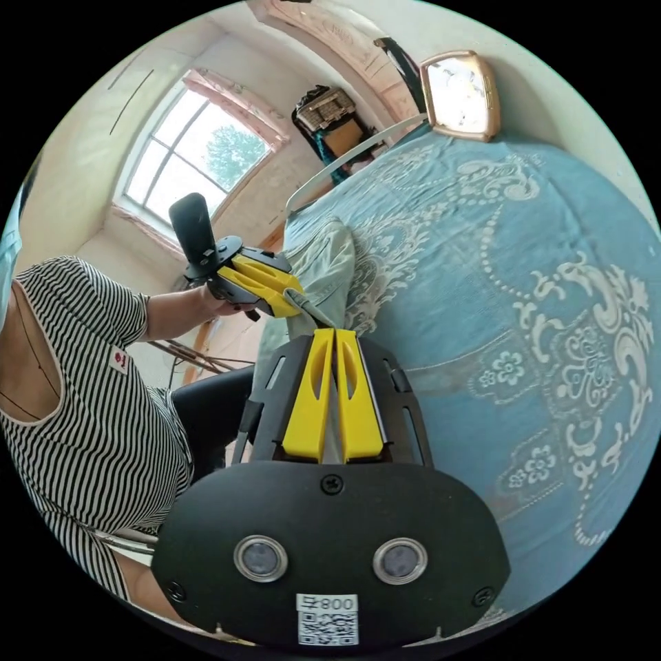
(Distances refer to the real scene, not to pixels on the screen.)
Between the spot at pixel [266, 226] and the spot at pixel [257, 169], the distance is 104.5 centimeters.
The spot at pixel [257, 169] sits deeper in the scene than the spot at pixel [432, 174], by 179.8 centimeters.
From the camera's viewpoint, the closer of the spot at pixel [266, 226] and the spot at pixel [432, 405] is the spot at pixel [432, 405].
The spot at pixel [379, 437] is at a depth of 6.3 centimeters.
Straight-line distance, the spot at pixel [468, 483] to the spot at pixel [305, 416]: 23.7 centimeters.
The distance from the camera to the spot at pixel [468, 483] is 15.5 centimeters.
Measured point to point, the spot at pixel [432, 174] and the spot at pixel [379, 437] are 71.0 centimeters apart.
